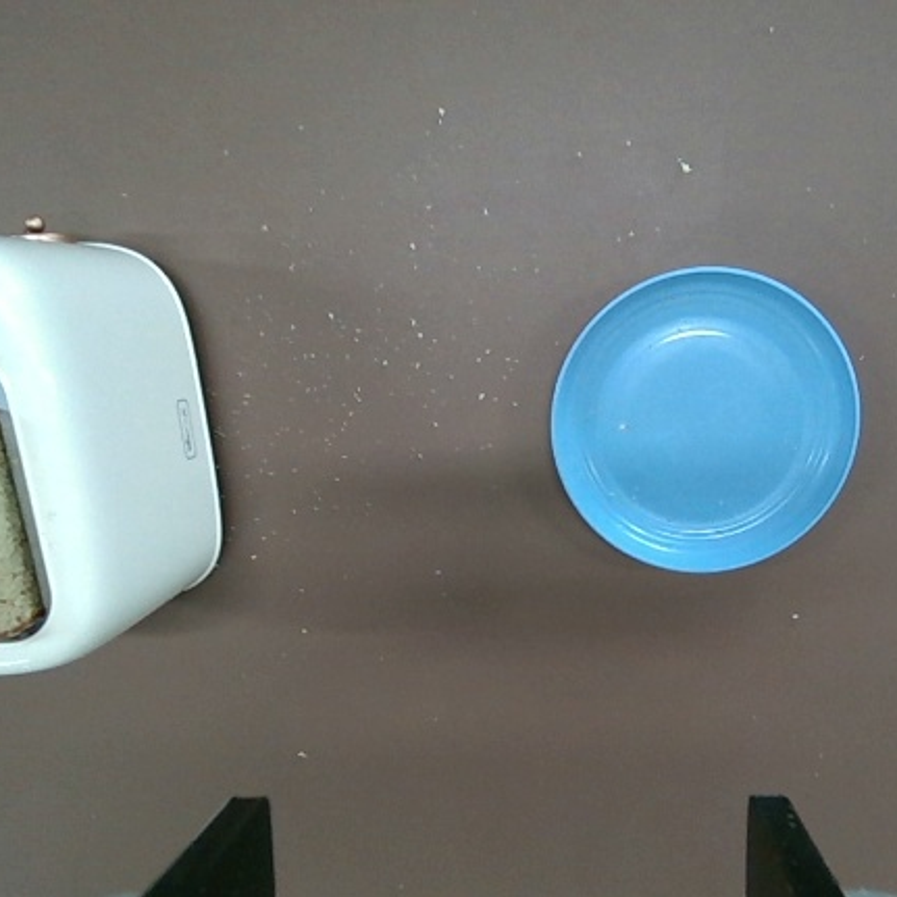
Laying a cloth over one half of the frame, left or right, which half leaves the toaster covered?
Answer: Left.
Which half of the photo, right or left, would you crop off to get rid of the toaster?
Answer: Left.
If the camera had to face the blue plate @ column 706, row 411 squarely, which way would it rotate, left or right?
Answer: Right.
